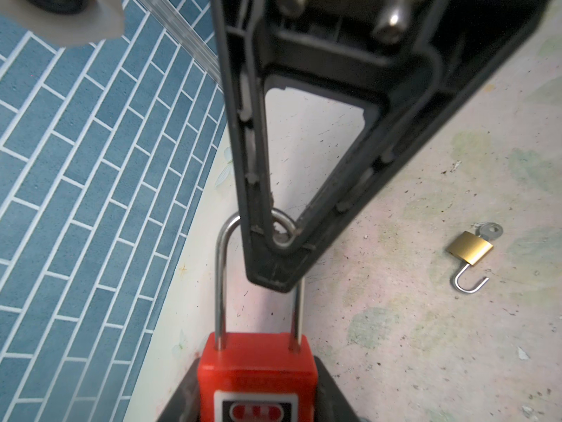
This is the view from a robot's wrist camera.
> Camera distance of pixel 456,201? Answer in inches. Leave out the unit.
9.2
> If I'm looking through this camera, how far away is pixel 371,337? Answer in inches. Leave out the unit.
8.7
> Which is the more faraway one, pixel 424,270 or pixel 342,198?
pixel 424,270
